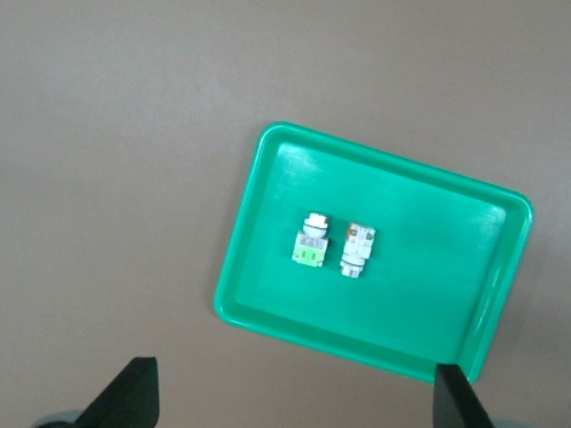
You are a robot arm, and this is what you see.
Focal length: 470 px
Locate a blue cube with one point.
no blue cube in view
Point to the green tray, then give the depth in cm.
(252, 280), 59.8 cm
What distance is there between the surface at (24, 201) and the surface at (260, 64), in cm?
33.8
